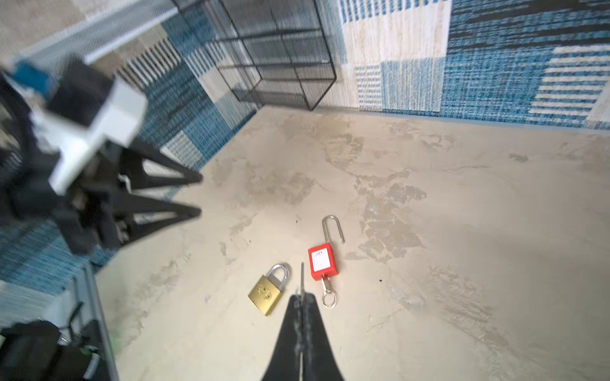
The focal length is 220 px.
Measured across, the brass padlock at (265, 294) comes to 4.5 centimetres.
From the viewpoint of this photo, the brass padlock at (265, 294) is 34.6 centimetres away.
